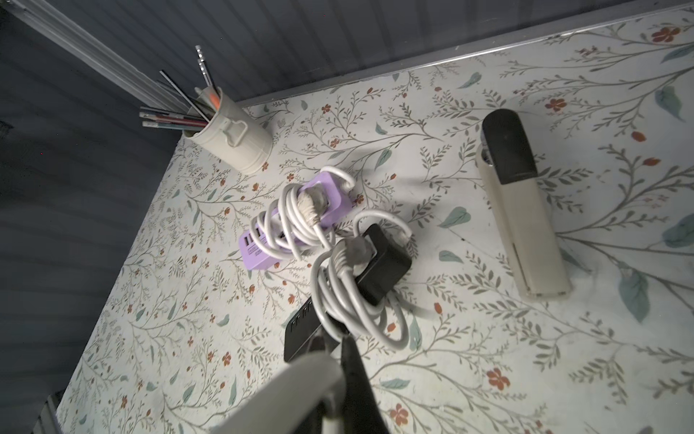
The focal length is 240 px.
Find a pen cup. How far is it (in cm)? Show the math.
Location: (232, 139)
Edge pixels: (211, 118), (266, 160)
Apparent size = √((266 - 211)² + (160 - 118)²) = 69 px
True size ≈ 10.7 cm
Distance = focal length × true size / apparent size = 240 × 10.7 / 69 = 37.2 cm
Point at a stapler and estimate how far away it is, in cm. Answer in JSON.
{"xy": [522, 211], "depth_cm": 18.8}
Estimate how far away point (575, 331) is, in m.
0.184
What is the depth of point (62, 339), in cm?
58.0
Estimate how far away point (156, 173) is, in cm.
71.2
